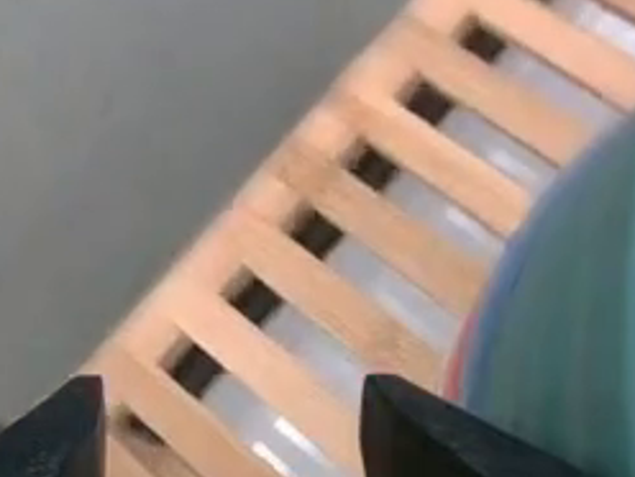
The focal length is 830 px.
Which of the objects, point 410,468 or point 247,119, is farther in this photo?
point 247,119

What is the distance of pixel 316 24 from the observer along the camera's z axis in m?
1.366

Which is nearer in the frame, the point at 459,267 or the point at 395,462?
the point at 395,462

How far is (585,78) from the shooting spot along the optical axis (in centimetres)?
26.0

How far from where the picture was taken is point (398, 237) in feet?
0.794

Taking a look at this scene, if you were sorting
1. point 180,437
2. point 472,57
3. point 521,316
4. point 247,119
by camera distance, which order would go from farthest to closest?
1. point 247,119
2. point 472,57
3. point 180,437
4. point 521,316

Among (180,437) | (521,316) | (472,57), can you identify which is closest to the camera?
(521,316)

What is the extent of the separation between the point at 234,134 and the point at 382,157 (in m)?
1.064

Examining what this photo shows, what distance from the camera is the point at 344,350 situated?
233 mm

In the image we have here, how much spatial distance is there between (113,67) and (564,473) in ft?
4.412

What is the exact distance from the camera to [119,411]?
22.8 centimetres

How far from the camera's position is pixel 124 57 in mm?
1346

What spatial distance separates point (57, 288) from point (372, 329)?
1068mm

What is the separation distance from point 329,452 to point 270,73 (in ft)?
3.814

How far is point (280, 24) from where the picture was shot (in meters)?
1.367

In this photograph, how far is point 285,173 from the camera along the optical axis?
0.840 ft

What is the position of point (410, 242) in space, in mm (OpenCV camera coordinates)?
(25, 1, 242)

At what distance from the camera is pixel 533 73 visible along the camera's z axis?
0.271 metres

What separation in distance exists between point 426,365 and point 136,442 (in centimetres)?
8.2

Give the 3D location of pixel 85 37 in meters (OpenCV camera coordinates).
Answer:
(-0.390, -0.339, 1.358)

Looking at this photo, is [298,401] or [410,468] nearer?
[410,468]

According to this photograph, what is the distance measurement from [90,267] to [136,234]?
0.286 ft

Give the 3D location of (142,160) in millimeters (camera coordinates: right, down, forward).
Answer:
(-279, -124, 1289)
